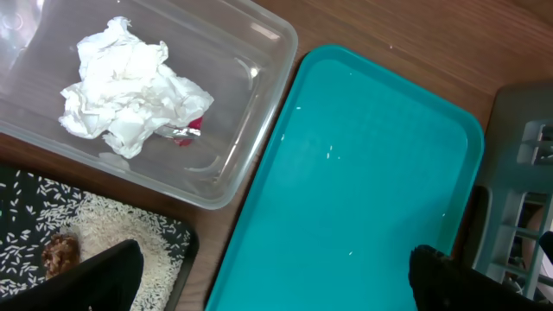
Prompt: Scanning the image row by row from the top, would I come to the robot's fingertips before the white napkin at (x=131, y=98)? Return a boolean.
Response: False.

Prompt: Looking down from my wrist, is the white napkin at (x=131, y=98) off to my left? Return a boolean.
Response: true

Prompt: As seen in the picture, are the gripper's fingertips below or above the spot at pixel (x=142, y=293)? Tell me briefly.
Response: In the picture, the gripper's fingertips are above the spot at pixel (x=142, y=293).

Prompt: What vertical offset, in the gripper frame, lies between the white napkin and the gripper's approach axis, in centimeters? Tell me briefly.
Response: 0.4 centimeters up relative to the gripper axis.

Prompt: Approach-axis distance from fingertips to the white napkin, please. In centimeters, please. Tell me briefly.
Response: Around 19.8 centimeters to go.

